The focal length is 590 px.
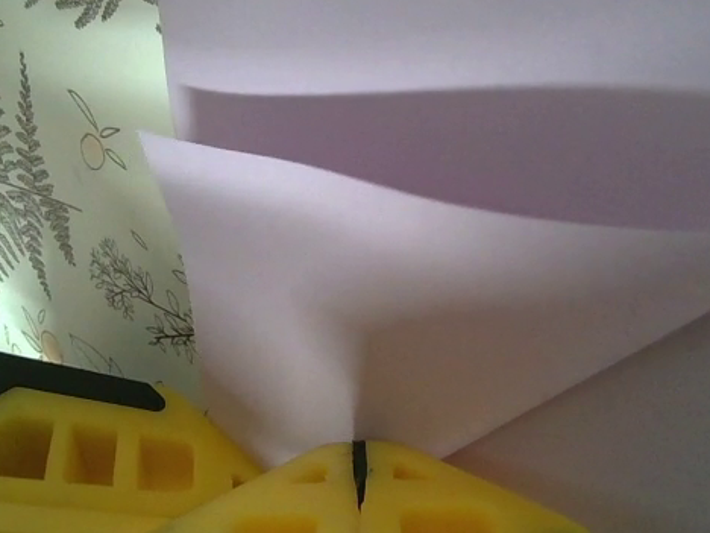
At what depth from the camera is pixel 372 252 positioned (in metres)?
0.085

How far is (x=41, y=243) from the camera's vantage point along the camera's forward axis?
14.9 cm

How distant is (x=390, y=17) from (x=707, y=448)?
0.210 ft

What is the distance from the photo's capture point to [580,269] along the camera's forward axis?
0.069 metres

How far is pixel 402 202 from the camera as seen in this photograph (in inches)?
3.17

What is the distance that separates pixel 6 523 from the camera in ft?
0.268

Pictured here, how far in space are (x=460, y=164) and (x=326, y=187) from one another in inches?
0.83

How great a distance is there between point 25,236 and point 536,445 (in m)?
0.137

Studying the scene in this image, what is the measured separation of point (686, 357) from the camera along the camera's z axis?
0.217ft

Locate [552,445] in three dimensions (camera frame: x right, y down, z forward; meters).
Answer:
(0.026, 0.024, 0.079)

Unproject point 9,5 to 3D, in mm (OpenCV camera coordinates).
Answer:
(-76, -57, 127)

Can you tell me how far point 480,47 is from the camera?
7.0 cm

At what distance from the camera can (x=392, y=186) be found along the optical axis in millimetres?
82

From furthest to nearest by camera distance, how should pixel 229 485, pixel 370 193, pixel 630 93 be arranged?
pixel 229 485
pixel 370 193
pixel 630 93

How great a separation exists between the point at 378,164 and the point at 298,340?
34mm

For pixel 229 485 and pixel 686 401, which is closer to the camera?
pixel 686 401

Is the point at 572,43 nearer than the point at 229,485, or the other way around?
the point at 572,43
